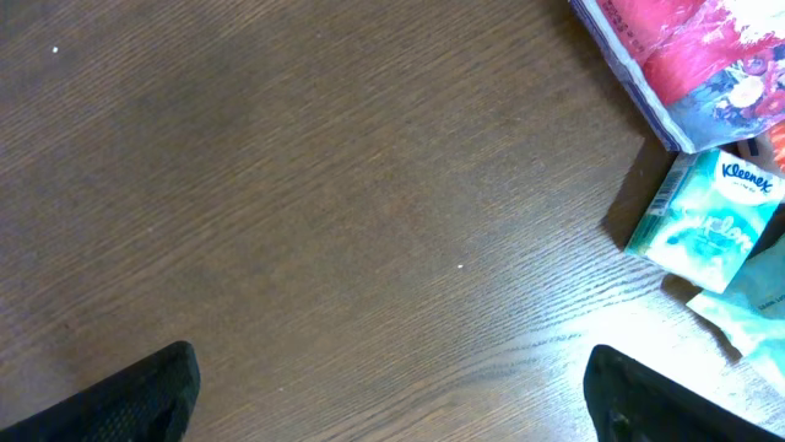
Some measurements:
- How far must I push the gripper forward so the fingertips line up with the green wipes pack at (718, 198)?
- 5.5 in
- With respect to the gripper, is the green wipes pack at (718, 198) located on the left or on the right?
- right
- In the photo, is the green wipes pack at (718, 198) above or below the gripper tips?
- above
